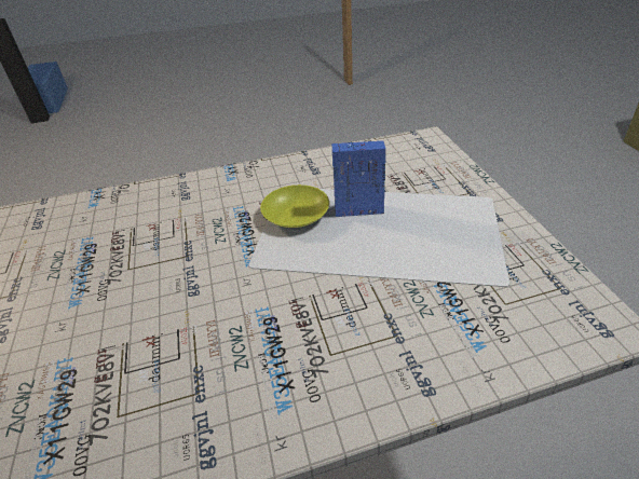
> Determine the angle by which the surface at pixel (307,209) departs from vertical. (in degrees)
89
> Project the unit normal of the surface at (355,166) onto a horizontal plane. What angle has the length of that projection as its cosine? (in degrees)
0
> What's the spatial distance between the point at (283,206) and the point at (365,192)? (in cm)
18
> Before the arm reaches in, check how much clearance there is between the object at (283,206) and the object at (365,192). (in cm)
1
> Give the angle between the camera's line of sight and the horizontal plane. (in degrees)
41
